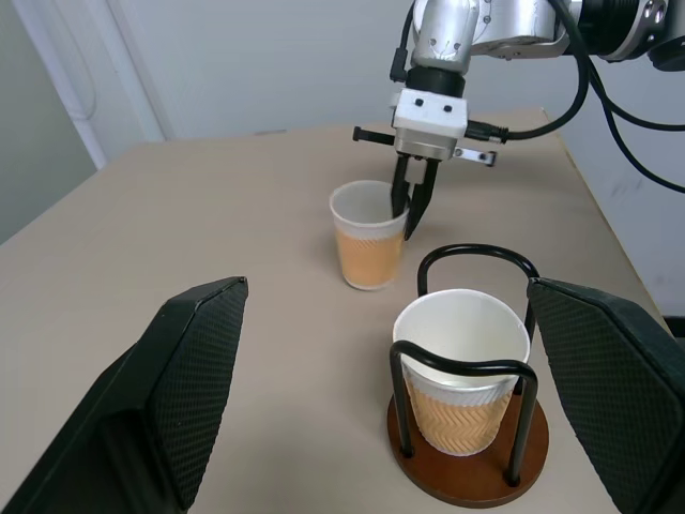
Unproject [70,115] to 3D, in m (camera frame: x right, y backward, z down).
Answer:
(-0.569, -0.876, -0.302)

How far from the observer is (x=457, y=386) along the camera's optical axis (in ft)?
0.69

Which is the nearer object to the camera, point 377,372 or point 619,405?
point 619,405

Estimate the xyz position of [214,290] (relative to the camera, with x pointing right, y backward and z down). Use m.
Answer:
(-0.026, -0.087, 0.007)

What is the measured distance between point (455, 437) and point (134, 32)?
899mm

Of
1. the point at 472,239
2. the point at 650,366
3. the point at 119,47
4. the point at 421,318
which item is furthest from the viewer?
the point at 119,47

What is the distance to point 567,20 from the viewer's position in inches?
12.08

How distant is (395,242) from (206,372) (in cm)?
30.6

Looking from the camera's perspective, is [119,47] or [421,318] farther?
[119,47]

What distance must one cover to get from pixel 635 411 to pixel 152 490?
76 millimetres

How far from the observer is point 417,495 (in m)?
0.26

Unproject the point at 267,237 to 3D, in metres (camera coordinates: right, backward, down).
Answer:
(-0.086, -0.487, -0.025)

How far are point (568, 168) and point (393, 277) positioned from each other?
269mm

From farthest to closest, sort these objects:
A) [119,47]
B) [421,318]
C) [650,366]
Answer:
[119,47] > [421,318] > [650,366]

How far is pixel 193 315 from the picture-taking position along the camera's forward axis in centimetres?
7.4

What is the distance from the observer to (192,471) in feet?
0.23

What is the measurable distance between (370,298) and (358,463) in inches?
5.97

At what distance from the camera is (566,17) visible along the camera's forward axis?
0.31 meters

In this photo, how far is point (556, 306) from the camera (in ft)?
0.30

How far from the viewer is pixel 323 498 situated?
26.2 cm

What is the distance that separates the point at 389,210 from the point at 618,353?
12.44 inches

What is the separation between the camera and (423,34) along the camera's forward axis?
0.32m
